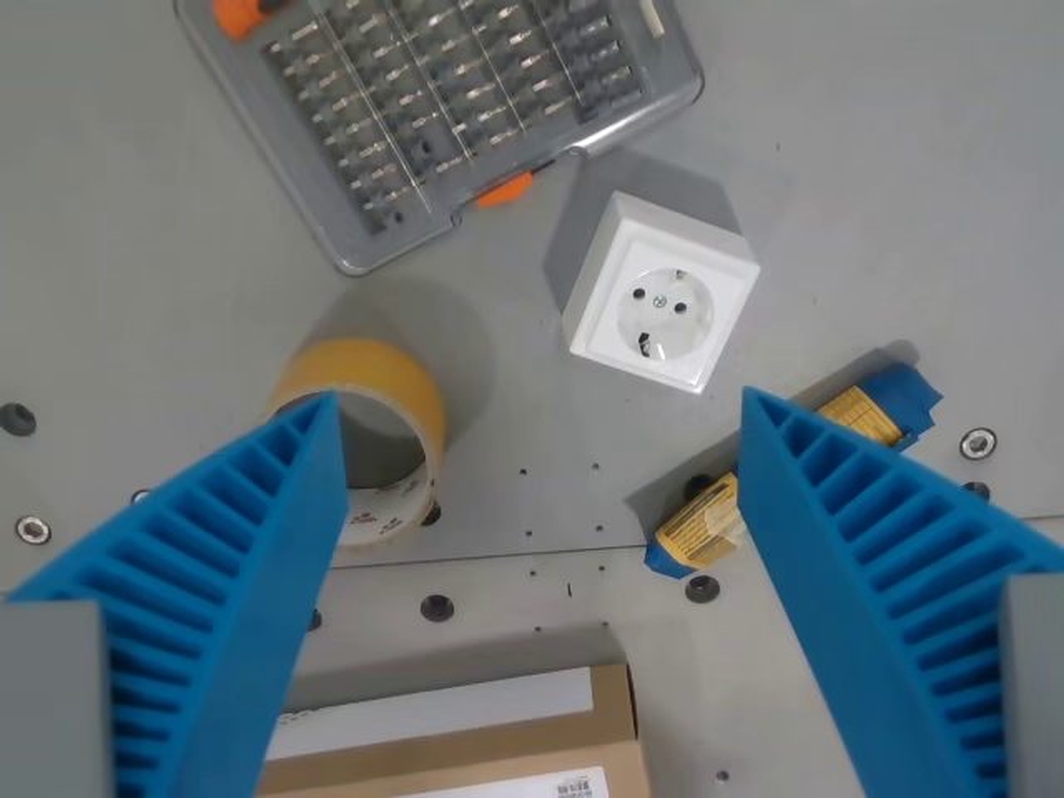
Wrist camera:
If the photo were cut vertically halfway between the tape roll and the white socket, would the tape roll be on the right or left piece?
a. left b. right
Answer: a
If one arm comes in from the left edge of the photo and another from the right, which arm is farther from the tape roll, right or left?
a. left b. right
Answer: b
